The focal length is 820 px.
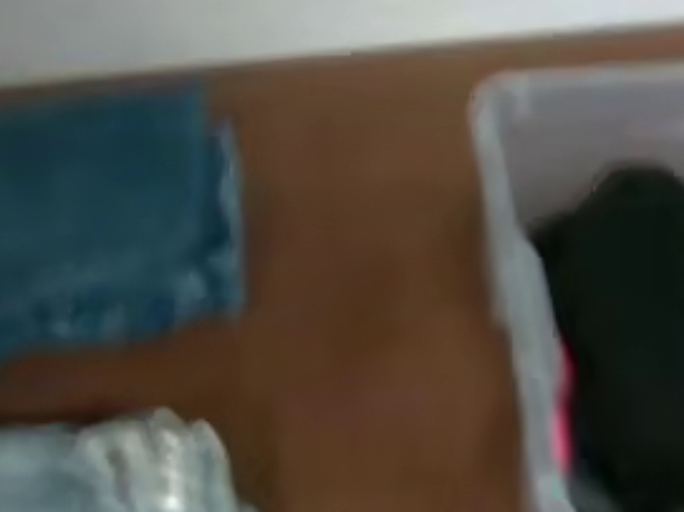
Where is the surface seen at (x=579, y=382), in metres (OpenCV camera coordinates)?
(0.130, 0.070, 0.464)

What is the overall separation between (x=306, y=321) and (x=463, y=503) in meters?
0.157

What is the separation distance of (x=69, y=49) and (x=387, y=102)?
10.75 inches

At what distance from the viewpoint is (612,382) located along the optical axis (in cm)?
45.3

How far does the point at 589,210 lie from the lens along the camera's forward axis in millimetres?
505

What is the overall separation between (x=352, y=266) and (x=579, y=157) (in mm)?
166

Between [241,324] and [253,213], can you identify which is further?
[253,213]

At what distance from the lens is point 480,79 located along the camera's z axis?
690 millimetres

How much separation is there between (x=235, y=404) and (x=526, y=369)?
211 mm

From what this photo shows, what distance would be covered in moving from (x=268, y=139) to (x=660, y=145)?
0.290 m

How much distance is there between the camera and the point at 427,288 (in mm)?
568

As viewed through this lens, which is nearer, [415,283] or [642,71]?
[642,71]

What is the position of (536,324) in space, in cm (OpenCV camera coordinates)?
(9.2, 3.3, 40.2)

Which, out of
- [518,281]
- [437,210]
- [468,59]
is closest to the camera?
[518,281]

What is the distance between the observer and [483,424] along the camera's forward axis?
506 mm

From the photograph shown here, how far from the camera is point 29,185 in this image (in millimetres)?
579

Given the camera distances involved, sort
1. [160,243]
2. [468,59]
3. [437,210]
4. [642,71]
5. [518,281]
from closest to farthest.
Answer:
[518,281], [642,71], [160,243], [437,210], [468,59]

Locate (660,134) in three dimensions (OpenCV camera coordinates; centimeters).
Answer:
(19.1, -7.3, 51.3)

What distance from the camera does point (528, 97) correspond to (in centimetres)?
48.3

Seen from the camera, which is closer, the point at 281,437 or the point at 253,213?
the point at 281,437

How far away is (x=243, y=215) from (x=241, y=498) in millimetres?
218

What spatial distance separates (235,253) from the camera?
549mm

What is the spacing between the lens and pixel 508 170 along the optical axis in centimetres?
52.7
